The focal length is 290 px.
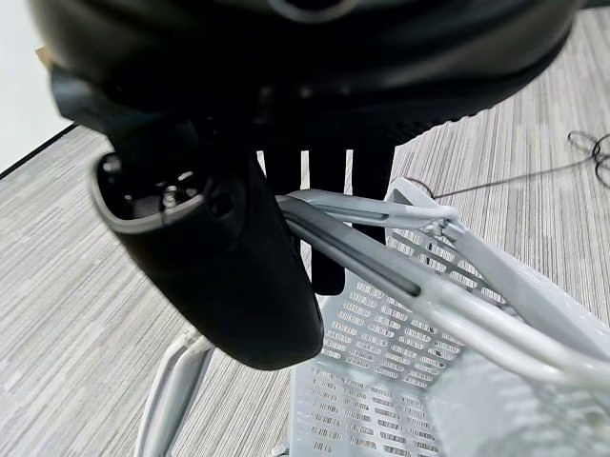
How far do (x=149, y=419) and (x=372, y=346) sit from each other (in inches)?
11.32

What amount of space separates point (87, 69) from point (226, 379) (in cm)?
78.3

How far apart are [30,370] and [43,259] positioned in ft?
2.219

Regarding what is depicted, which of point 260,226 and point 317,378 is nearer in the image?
point 260,226

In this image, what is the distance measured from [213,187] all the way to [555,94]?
1.598m

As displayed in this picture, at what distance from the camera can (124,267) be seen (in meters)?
1.159

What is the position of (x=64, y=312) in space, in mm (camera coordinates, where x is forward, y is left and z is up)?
(1064, 886, -282)

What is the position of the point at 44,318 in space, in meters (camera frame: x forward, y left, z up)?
(1.073, 0.972, -0.307)

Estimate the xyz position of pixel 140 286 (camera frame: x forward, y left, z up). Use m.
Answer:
(1.051, 0.596, -0.181)

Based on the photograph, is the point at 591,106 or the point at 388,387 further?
the point at 591,106

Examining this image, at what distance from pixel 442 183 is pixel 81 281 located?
4.711 feet

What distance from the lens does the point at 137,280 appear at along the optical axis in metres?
1.079

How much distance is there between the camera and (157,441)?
0.397ft

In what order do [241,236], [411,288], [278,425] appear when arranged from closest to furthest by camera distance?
1. [241,236]
2. [411,288]
3. [278,425]

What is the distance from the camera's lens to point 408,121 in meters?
0.064

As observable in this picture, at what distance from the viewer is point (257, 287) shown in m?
0.070

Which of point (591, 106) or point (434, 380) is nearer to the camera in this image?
point (434, 380)

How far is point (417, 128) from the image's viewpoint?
0.069m

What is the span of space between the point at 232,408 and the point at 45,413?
57.2 cm

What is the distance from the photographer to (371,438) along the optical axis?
30.8 centimetres

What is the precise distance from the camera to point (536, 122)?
42.06 inches

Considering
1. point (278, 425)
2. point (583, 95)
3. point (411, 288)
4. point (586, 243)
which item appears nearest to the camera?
point (411, 288)

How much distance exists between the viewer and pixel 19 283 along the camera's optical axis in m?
1.291
